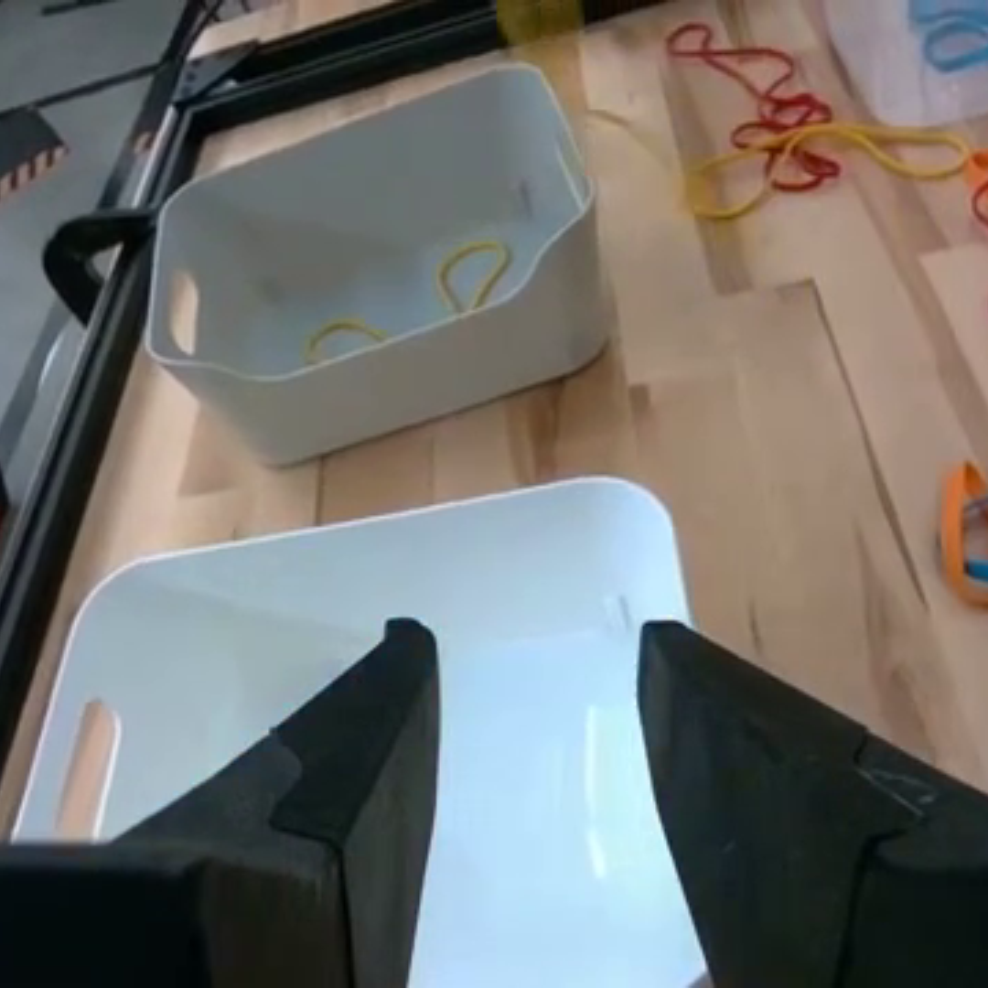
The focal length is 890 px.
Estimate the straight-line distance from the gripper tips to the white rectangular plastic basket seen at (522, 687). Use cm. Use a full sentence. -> The separation between the fingertips and the white rectangular plastic basket seen at (522, 687) measures 21.2 centimetres.
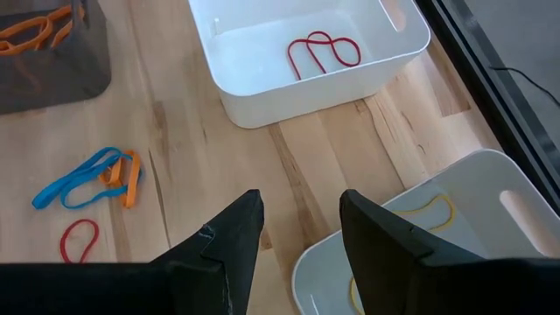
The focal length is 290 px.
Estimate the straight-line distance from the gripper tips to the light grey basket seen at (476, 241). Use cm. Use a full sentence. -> The separation between the fingertips and the light grey basket seen at (476, 241) measures 24.9 centimetres.
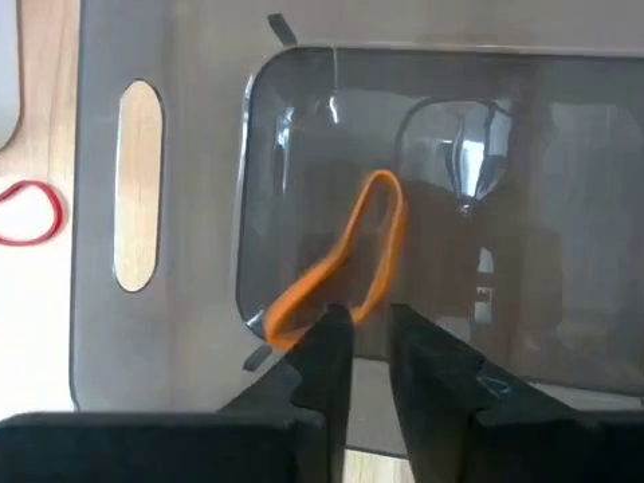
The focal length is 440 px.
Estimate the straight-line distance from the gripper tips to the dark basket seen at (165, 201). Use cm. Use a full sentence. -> The separation between the fingertips and the dark basket seen at (165, 201) measures 11.6 centimetres.
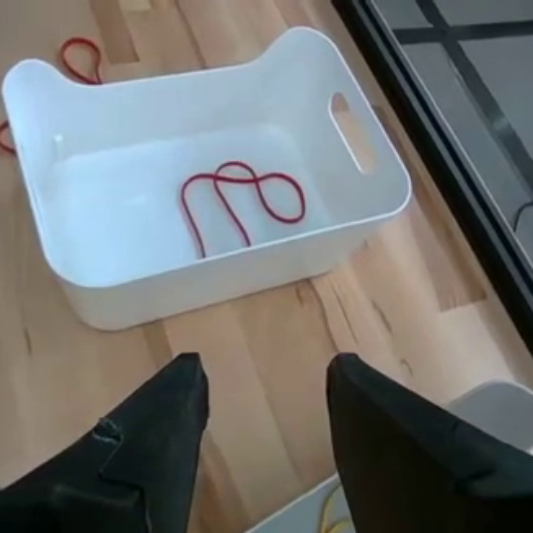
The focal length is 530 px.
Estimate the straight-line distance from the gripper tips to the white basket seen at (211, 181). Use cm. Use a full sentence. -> The separation between the fingertips and the white basket seen at (211, 181) measures 26.7 centimetres.
